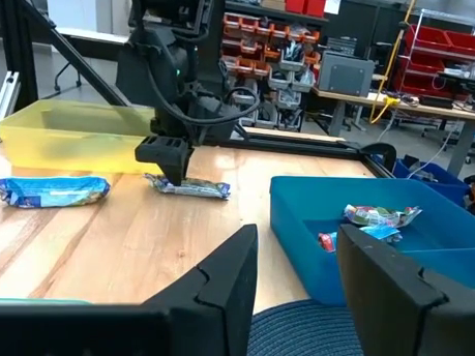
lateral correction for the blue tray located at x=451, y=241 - Right.
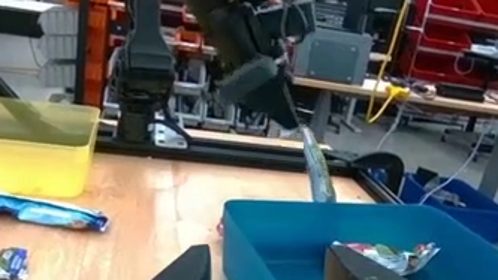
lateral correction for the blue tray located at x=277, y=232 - Right.
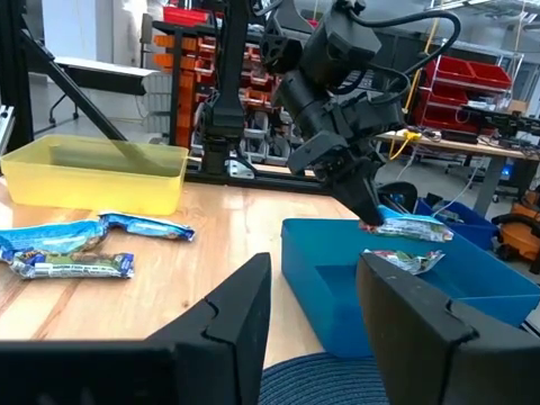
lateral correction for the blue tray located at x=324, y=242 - Right.
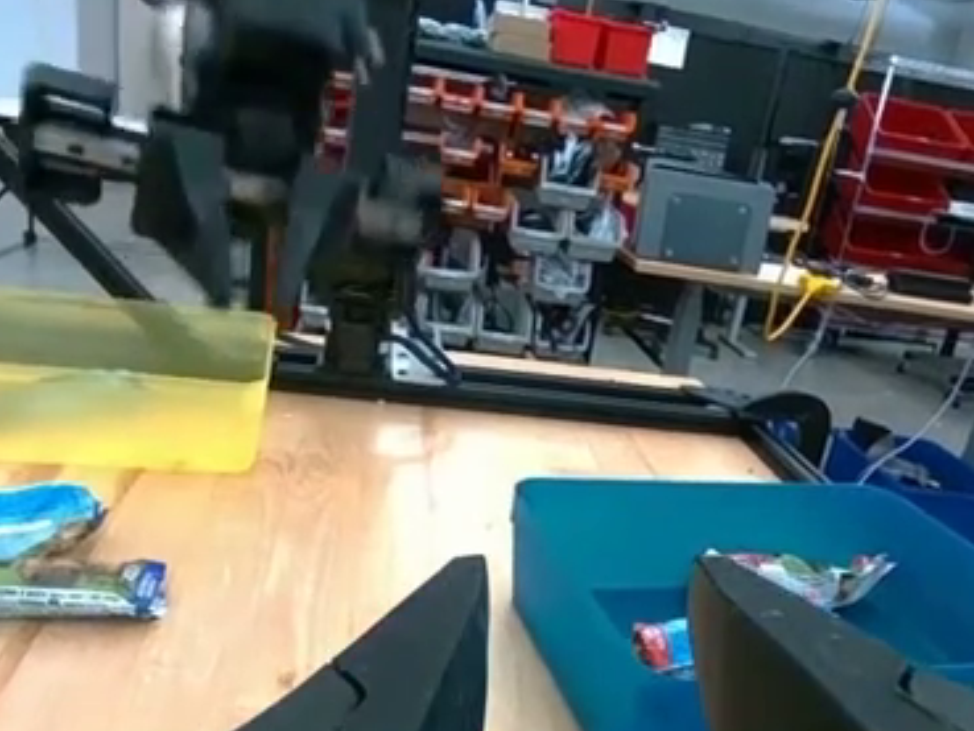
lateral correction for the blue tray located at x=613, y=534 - Right.
